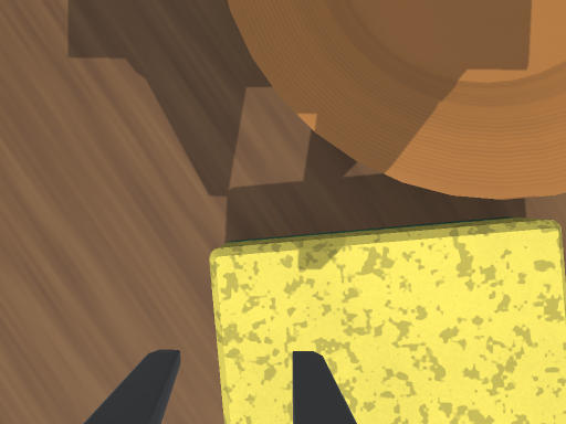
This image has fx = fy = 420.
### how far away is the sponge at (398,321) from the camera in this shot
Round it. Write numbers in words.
Ten centimetres

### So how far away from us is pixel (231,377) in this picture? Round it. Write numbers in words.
Eleven centimetres

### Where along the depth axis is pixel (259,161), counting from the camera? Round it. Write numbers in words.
Thirteen centimetres

